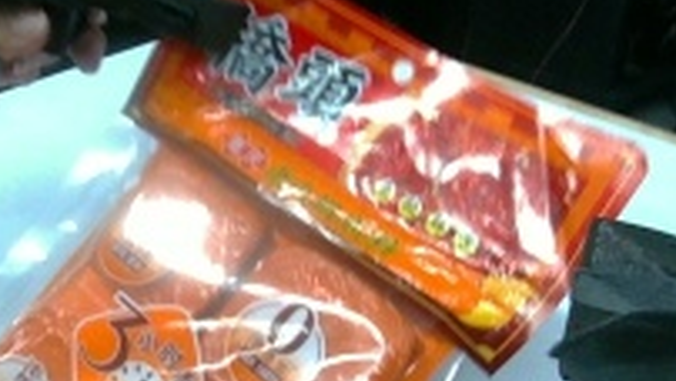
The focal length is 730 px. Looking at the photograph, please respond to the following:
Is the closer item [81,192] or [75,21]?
[75,21]

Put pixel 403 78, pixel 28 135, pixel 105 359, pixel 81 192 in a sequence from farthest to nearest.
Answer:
1. pixel 28 135
2. pixel 81 192
3. pixel 403 78
4. pixel 105 359

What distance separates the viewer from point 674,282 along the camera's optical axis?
8.4 cm

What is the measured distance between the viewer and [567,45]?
171.9 cm

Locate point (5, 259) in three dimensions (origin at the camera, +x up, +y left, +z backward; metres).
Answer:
(-0.041, 0.197, -0.403)

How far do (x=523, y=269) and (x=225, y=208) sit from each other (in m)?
0.110

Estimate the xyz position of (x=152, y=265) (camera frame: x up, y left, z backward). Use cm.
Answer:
(-2.9, 7.2, -27.4)

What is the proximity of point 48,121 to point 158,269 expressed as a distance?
33.3 centimetres

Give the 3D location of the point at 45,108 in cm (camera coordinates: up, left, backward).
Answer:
(6.9, 24.1, -57.1)

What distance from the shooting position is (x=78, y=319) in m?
0.262

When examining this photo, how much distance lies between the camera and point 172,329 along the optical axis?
0.861 ft

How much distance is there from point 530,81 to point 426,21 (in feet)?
0.887

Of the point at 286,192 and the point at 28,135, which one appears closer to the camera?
the point at 286,192

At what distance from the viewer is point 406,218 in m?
0.269

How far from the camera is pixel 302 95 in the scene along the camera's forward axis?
0.951ft

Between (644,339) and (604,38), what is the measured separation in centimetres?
172.0

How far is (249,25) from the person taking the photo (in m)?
0.296

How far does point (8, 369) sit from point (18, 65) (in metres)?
0.149

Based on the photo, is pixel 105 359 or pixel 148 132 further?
pixel 148 132

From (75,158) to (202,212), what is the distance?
0.844ft

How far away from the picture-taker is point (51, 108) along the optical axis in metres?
0.571

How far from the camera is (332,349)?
0.261 metres

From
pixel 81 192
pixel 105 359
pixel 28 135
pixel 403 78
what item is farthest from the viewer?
pixel 28 135
